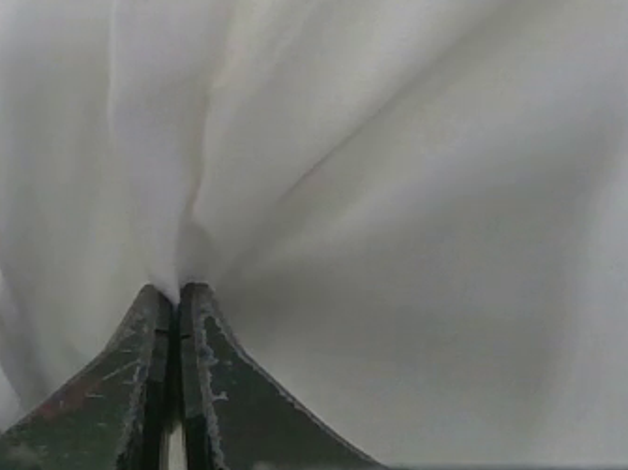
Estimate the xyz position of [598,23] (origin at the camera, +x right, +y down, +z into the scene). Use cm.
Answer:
(6.0, -4.5, 18.0)

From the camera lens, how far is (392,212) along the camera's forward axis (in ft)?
0.643

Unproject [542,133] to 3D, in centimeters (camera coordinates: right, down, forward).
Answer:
(4.9, -2.2, 18.5)

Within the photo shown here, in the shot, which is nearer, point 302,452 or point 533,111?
point 302,452

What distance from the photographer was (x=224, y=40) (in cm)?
18.6

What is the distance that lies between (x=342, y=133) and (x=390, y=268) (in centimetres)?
3.5

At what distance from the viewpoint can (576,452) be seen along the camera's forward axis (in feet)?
0.646

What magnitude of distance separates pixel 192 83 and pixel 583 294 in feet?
0.327

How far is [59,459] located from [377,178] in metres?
0.133

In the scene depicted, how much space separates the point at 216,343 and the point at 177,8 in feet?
0.336

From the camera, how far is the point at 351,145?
19.5 cm

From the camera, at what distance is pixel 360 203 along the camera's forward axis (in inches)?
7.75

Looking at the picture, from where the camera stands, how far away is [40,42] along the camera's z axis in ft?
0.626

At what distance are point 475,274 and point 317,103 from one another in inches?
2.11

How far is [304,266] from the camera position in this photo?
0.668ft

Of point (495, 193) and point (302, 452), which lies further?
point (495, 193)

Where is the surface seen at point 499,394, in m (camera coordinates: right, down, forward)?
(0.043, 0.037, 0.200)

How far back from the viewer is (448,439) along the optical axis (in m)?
0.205

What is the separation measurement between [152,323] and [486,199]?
0.319ft

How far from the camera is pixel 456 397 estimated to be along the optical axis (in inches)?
7.98

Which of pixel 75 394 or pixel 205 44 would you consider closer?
pixel 75 394
